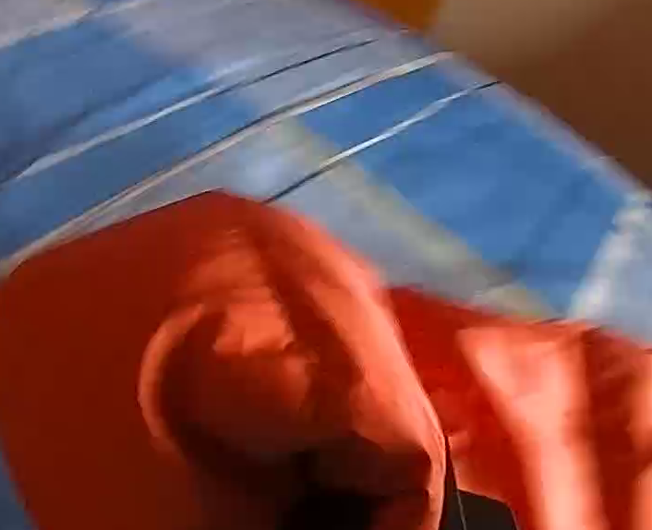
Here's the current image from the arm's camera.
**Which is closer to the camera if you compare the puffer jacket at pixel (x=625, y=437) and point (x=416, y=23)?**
The puffer jacket at pixel (x=625, y=437)

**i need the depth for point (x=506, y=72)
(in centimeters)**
Around 125.8 cm

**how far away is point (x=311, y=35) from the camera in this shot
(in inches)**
Around 13.4 in

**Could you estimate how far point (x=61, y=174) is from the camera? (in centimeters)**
Around 20.2 cm

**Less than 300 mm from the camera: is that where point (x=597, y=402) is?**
Yes

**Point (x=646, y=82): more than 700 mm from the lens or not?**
Yes

